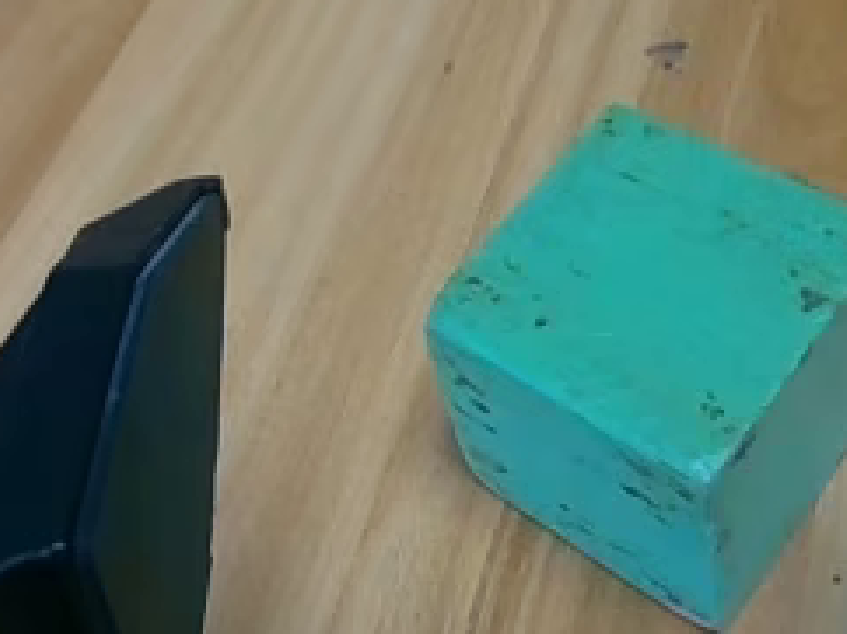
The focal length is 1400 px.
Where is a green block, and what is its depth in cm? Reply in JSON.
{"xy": [659, 345], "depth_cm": 16.2}
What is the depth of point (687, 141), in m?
0.183
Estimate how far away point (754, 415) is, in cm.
15.4
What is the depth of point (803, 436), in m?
0.168
